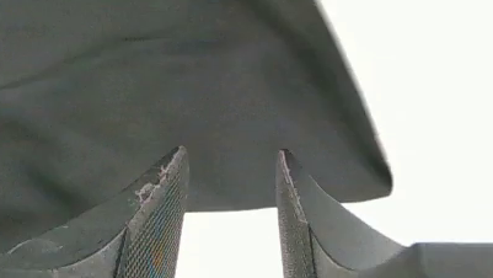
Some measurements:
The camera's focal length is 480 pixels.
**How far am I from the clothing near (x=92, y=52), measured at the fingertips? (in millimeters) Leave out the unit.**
86

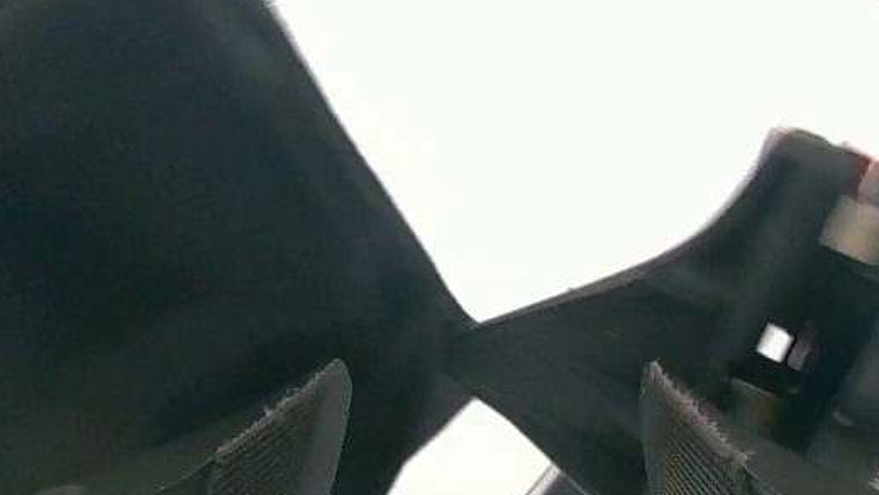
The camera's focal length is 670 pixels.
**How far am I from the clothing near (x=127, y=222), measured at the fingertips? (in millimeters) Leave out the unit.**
94

